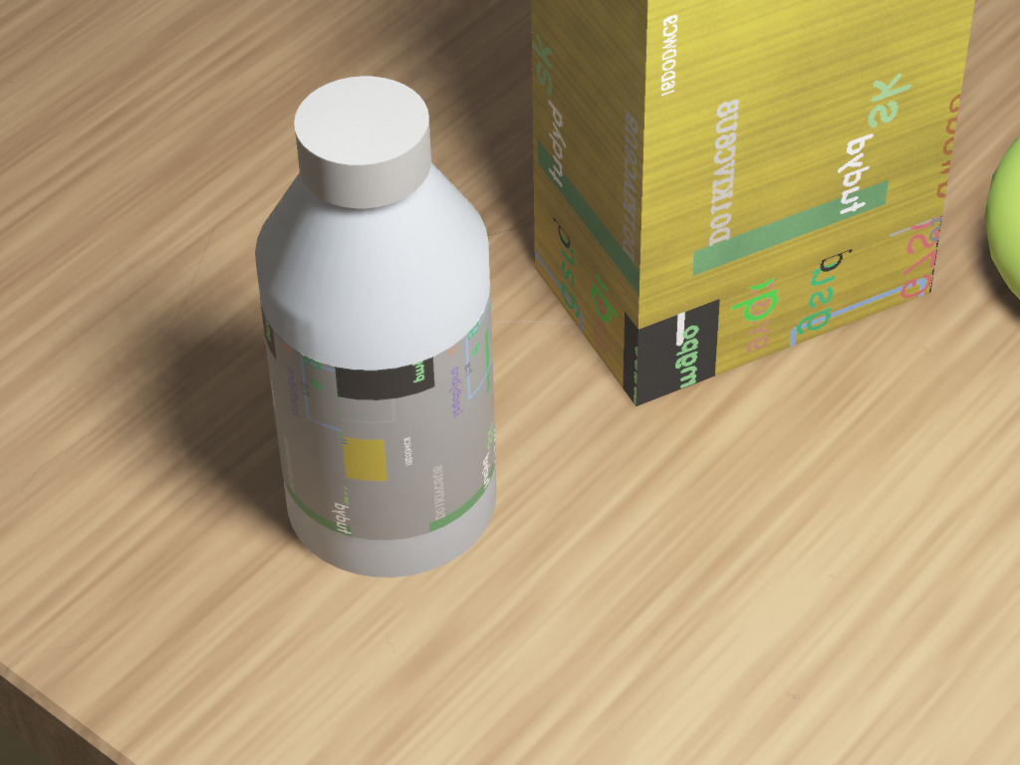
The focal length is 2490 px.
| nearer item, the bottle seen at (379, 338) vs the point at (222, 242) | bottle seen at (379, 338) |
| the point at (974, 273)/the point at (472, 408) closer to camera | point at (472, 408) |
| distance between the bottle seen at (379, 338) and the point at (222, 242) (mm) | 160 |
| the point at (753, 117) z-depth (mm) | 611 |
